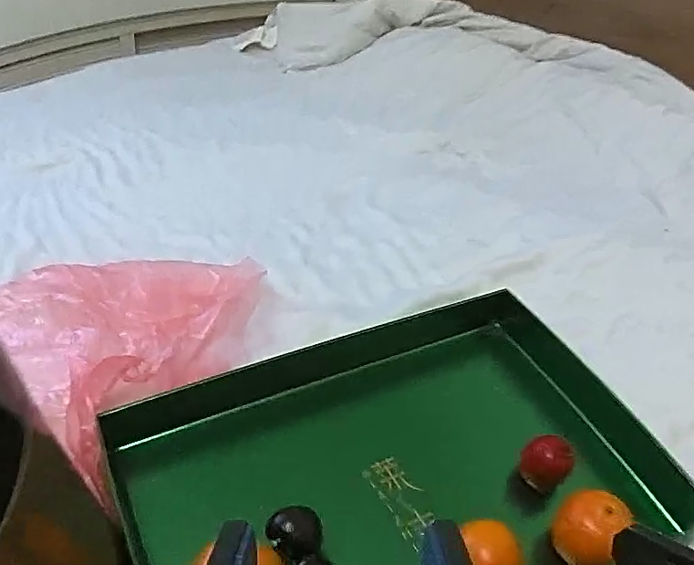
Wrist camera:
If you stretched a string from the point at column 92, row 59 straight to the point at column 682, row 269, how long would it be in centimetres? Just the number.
175.3
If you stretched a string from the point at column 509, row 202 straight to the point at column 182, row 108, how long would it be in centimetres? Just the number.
53.2
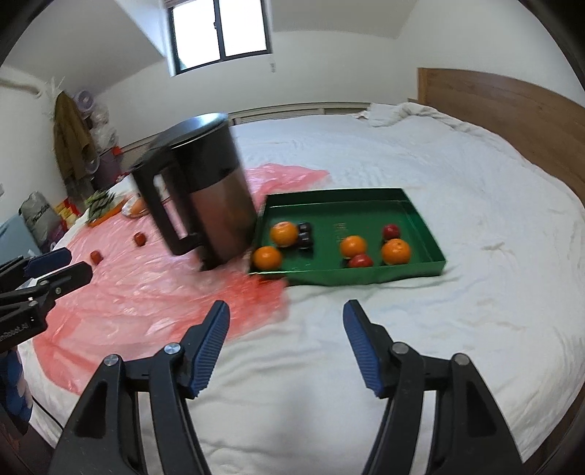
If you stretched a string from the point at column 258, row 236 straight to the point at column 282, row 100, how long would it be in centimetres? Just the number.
178.8
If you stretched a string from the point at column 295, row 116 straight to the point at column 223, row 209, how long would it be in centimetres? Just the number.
181.9
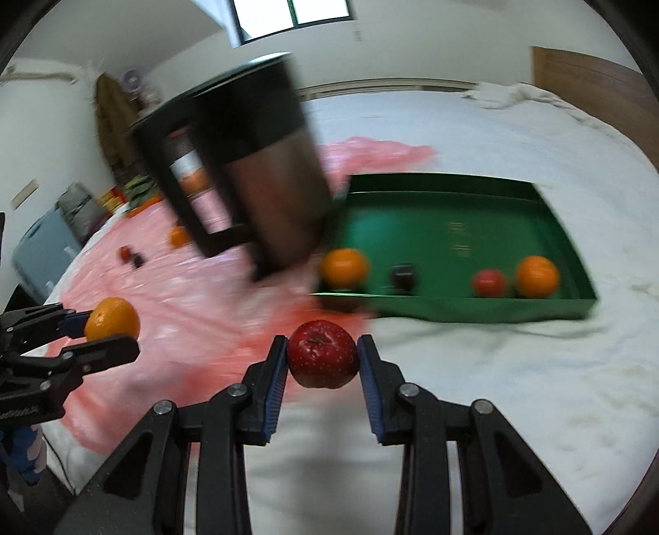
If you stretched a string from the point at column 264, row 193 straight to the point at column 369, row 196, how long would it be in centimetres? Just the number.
18.1
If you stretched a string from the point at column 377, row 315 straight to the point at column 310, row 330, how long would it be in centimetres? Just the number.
11.9
